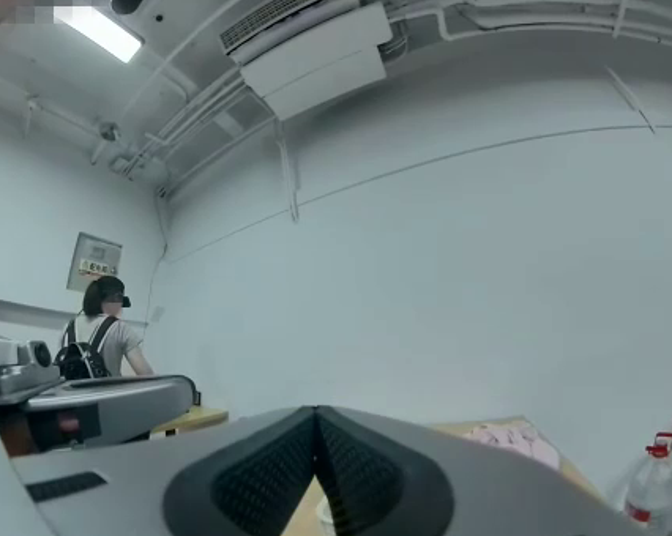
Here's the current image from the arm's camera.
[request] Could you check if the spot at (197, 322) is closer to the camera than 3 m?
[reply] Yes.
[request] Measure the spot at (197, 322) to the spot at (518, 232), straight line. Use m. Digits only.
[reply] 2.35
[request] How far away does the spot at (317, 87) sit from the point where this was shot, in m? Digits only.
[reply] 1.54
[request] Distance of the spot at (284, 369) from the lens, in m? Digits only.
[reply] 1.38
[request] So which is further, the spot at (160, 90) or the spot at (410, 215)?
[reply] spot at (160, 90)
